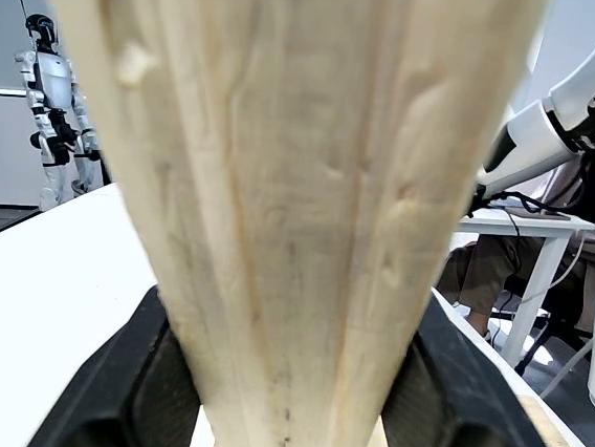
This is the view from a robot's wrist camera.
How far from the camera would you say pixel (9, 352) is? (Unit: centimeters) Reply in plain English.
Pixel (9, 352) appears at a camera distance of 26.2 cm.
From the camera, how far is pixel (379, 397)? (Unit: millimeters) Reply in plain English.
The estimated depth of pixel (379, 397) from the camera is 65 mm.
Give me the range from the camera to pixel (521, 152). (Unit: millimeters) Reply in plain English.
Pixel (521, 152) is at a depth of 336 mm.
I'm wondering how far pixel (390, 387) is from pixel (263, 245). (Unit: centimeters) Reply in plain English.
The actual distance between pixel (263, 245) and pixel (390, 387) is close to 4.3 cm.
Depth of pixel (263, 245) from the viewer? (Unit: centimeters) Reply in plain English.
From where the picture was taken, pixel (263, 245) is about 5.1 cm away.
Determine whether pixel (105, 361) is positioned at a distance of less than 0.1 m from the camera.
yep
